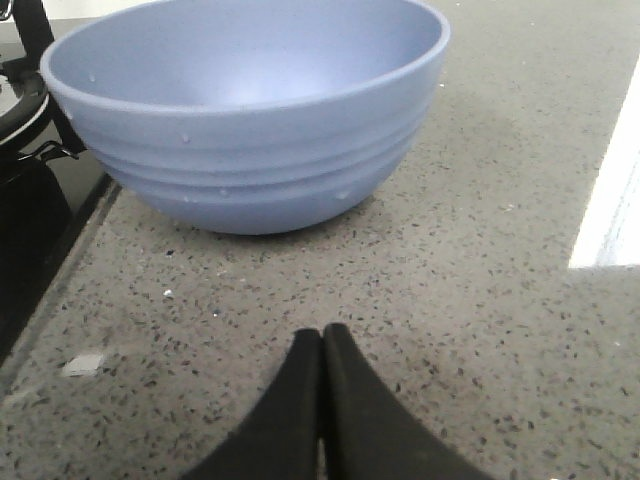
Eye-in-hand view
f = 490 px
Should the hand be moved left or right to match up with the light blue bowl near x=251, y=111?
left
Tell me the up/down offset of the light blue bowl relative to the end effector's line of sight in the wrist image. [cm]
up 5.5
How far should the end effector advance along its axis to be level with the light blue bowl? [cm] Number only.
3.4
